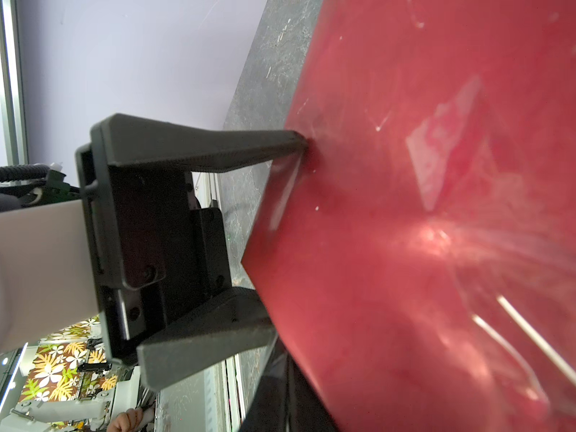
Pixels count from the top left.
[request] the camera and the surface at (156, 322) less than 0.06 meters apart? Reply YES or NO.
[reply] NO
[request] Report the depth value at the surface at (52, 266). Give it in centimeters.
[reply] approximately 9.7 centimeters
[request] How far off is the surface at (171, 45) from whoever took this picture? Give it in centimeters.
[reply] approximately 48.4 centimeters
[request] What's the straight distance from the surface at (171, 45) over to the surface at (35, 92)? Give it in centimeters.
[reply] approximately 28.9 centimeters
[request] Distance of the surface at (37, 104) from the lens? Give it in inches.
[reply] approximately 19.5 inches
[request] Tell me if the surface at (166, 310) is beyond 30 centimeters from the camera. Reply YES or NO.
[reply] NO
